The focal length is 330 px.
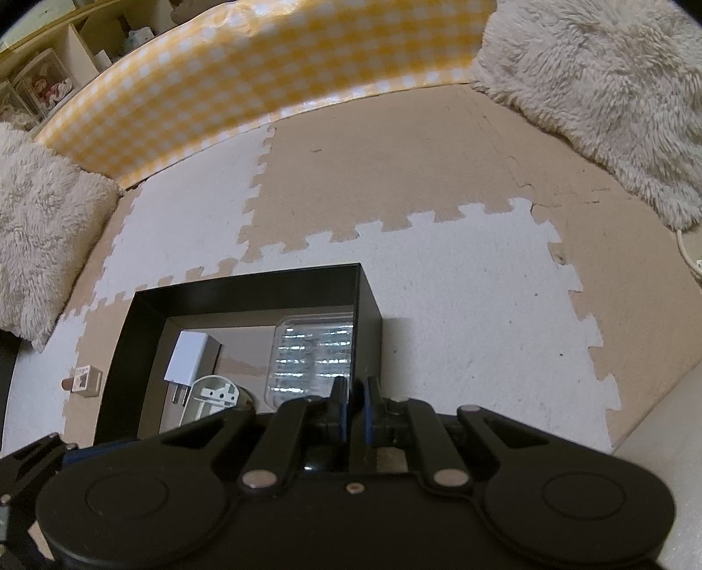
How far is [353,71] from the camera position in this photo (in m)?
0.405

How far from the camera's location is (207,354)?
0.825ft

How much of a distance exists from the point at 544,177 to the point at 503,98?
16.4cm

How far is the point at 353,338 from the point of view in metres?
0.160

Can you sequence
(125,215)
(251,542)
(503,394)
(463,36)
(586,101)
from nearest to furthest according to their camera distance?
(251,542) < (503,394) < (586,101) < (463,36) < (125,215)

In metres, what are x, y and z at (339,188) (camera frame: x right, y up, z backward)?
(-0.020, 0.124, -0.336)

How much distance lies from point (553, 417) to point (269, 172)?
1.338 feet

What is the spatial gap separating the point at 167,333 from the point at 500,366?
28.5cm

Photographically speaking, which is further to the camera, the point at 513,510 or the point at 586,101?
the point at 586,101

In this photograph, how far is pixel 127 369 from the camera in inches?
8.68

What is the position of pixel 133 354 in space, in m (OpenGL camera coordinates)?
(-0.193, -0.044, -0.230)

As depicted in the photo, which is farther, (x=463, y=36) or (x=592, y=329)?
(x=463, y=36)

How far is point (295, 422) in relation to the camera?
0.077 meters

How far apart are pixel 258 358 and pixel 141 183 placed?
0.538m

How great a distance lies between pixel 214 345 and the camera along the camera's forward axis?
0.858 ft

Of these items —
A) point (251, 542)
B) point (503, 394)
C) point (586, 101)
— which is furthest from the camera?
point (586, 101)

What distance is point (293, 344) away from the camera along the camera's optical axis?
24.6cm

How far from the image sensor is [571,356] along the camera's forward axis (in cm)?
19.5

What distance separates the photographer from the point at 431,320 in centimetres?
23.7

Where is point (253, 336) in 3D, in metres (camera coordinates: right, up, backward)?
(-0.089, -0.028, -0.264)

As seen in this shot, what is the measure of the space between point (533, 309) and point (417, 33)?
0.411 meters

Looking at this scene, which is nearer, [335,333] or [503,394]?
[503,394]

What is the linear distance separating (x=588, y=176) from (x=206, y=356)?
416mm
